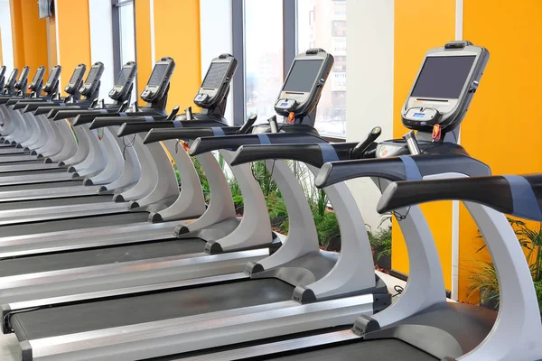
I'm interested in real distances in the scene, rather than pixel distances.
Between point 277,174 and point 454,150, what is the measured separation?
4.03 feet

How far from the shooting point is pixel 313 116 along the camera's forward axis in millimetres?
3865

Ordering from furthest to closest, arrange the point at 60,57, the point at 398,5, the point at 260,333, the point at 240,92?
the point at 60,57 → the point at 240,92 → the point at 398,5 → the point at 260,333

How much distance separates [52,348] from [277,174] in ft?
5.00

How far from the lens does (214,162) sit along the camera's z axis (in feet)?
15.6

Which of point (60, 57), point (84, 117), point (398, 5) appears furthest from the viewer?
point (60, 57)

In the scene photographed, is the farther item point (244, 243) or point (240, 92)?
point (240, 92)

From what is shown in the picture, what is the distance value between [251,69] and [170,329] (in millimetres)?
4758

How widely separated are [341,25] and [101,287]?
304cm

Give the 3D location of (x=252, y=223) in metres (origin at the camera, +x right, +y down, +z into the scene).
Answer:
(-0.12, 0.27, 4.45)

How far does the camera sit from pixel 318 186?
8.30 ft

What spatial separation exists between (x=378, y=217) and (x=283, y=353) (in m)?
2.06

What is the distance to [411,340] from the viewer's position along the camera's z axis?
2.91m

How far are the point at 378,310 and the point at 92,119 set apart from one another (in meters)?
3.15

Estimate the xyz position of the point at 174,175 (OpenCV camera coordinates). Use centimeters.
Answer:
(-77, -4, 559)

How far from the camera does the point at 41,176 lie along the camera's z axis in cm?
746

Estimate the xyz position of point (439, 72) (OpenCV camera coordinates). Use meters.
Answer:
(0.71, -0.46, 2.96)

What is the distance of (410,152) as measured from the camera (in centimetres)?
278

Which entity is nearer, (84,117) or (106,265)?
(106,265)

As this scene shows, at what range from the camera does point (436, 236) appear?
3.82 m

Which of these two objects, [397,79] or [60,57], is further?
[60,57]

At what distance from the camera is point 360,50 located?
492cm

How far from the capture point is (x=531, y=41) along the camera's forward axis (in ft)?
11.3
